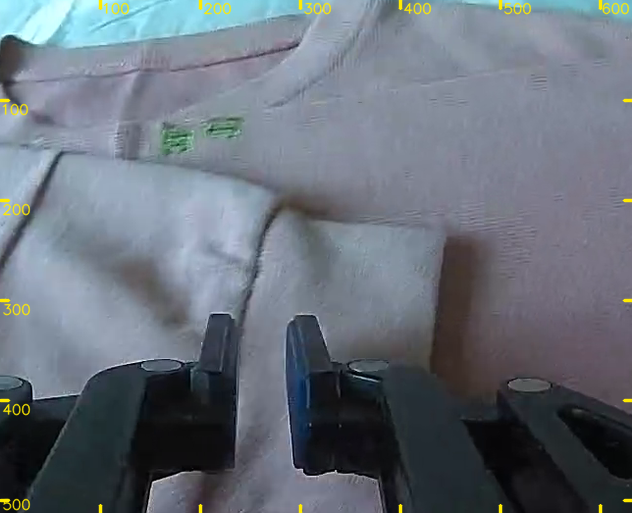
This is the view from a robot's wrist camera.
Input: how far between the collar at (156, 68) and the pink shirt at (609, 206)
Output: 7.8 in
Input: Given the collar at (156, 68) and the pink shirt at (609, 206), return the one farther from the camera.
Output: the collar
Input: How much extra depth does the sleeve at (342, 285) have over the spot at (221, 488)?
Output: 1.4 in
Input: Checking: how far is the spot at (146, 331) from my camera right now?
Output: 8.4 in
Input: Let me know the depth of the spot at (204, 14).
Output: 13.1 in
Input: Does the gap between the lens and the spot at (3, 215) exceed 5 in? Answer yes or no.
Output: yes
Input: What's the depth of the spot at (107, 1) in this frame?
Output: 14.3 in
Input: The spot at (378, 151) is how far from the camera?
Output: 9.6 in
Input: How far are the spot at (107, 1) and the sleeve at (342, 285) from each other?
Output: 9.5 in
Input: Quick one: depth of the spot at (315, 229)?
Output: 8.7 in
